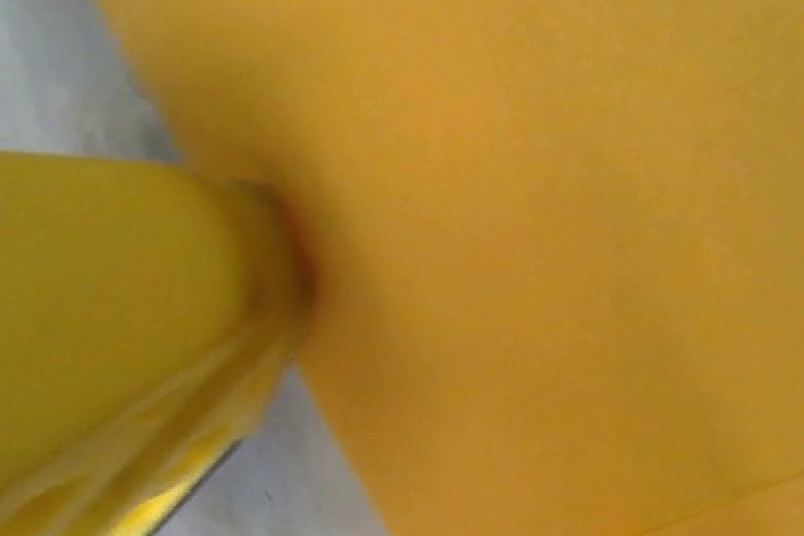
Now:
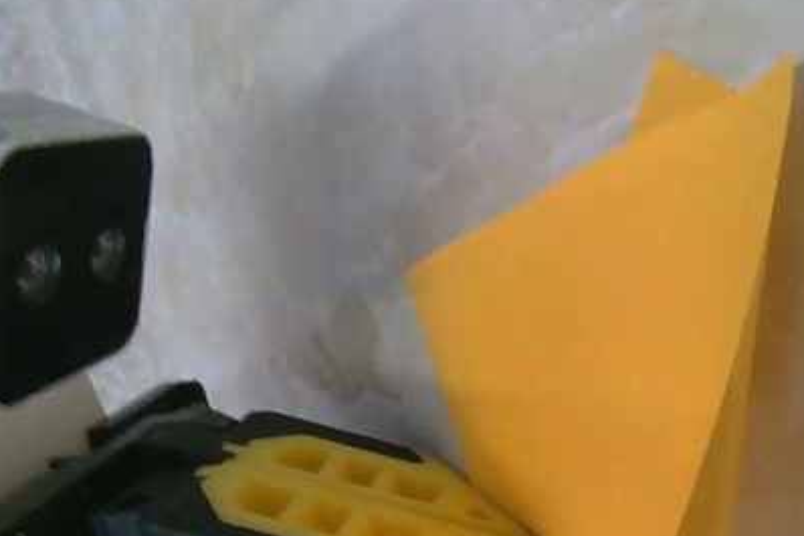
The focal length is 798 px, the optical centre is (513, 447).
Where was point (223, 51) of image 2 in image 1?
out of view
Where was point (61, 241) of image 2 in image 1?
out of view
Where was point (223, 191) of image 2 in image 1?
out of view
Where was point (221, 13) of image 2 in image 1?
out of view
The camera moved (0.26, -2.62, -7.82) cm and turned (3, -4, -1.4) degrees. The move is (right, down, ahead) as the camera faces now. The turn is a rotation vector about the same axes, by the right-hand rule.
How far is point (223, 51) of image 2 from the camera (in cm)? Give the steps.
In image 1: out of view, so can't triangulate
Estimated depth ≈ 20.7 cm
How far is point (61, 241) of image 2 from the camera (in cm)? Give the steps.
In image 1: out of view, so can't triangulate
Estimated depth ≈ 12.4 cm
